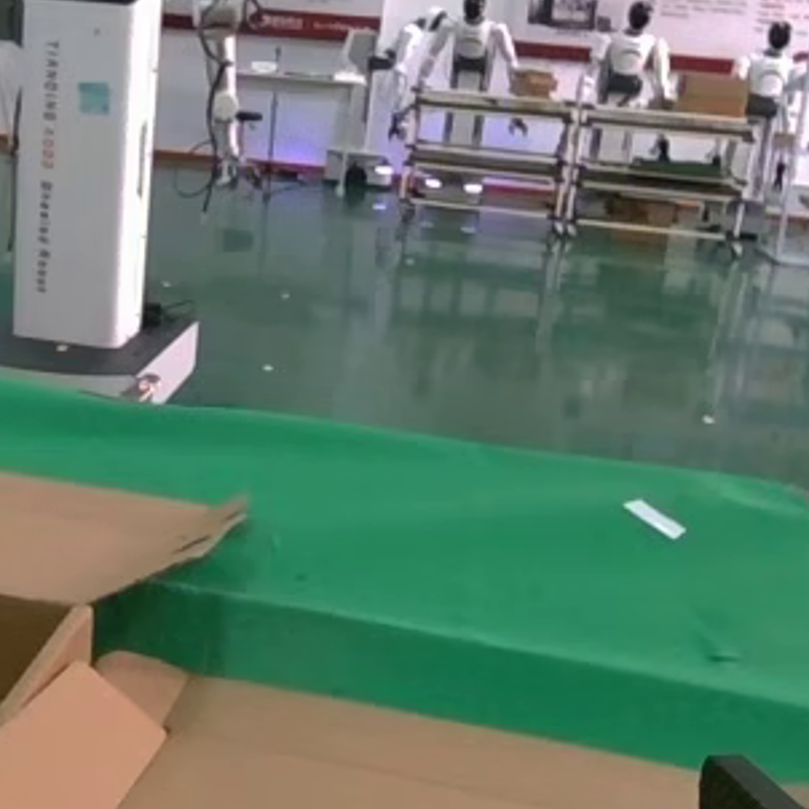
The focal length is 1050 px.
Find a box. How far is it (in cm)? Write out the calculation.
Location: (708, 95)
Edge pixels: (680, 90), (747, 99)
Size in the image = √((747 − 680)² + (99 − 90)²) = 68 px
Actual size ≈ 34.1 cm
Distance from the camera = focal length × actual size ÷ size in the image = 1050 × 34.1 ÷ 68 = 526.5 cm
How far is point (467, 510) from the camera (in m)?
0.667
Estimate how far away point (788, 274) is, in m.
5.163
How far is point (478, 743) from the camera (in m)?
0.454
